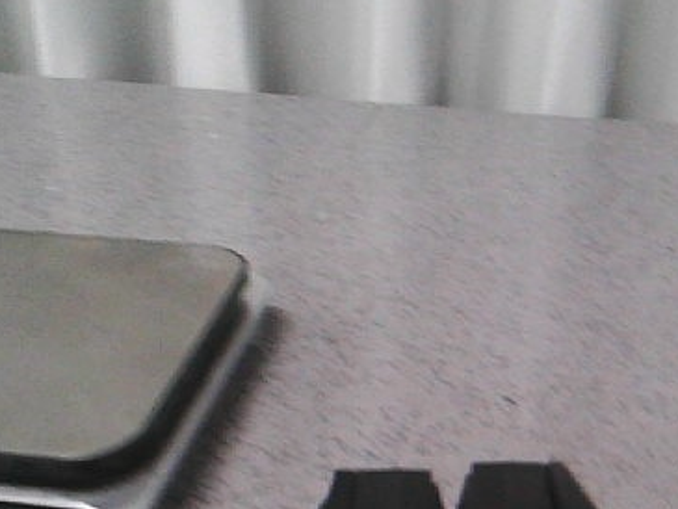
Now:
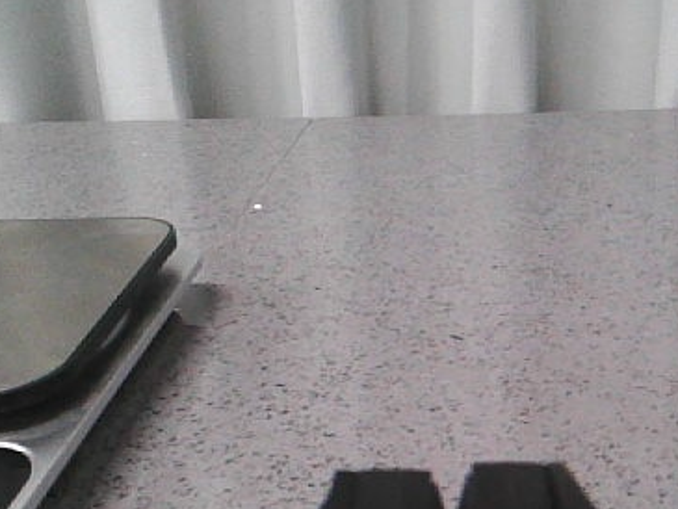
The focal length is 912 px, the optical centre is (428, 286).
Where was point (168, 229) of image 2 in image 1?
[239, 263]
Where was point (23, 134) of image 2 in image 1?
[95, 95]
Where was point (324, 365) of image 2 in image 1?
[381, 420]
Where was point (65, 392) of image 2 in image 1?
[141, 455]
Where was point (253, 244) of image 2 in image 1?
[316, 260]
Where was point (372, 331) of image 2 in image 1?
[428, 385]
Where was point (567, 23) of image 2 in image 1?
[647, 27]
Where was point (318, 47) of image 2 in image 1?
[392, 31]
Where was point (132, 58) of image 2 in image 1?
[206, 25]
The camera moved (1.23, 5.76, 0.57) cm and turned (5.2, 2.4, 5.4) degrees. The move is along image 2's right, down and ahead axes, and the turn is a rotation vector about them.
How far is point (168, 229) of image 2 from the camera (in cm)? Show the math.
Same point in image 1: (239, 263)
Lens distortion: small
Without the rotation = (239, 263) rotated by (-5.2, -2.4, -5.4) degrees = (201, 366)
Disparity in y = 366 - 229 = 137 px
Pixels from centre = 366 - 286 = 80 px
Depth = (focal length * move down - pixels from centre * move ahead) / disparity = (912 * 5.76 - 80 * 0.57) / 137 = (5253.12 - 45.6) / 137 = 5207.52 / 137 = 38.0 cm
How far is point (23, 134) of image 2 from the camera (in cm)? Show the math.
Same point in image 1: (95, 95)
Lens distortion: small
Without the rotation = (95, 95) rotated by (-5.2, -2.4, -5.4) degrees = (43, 211)
Disparity in y = 211 - 134 = 77 px
Pixels from centre = 211 - 286 = -75 px
Depth = (focal length * move down - pixels from centre * move ahead) / disparity = (912 * 5.76 - (-75) * 0.57) / 77 = (5253.12 - (-42.75)) / 77 = 5295.87 / 77 = 68.8 cm
